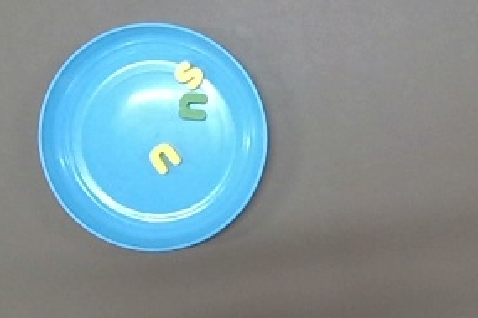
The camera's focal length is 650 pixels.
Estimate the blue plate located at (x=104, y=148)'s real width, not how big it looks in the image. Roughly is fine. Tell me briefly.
The blue plate located at (x=104, y=148) measures 200 mm across.

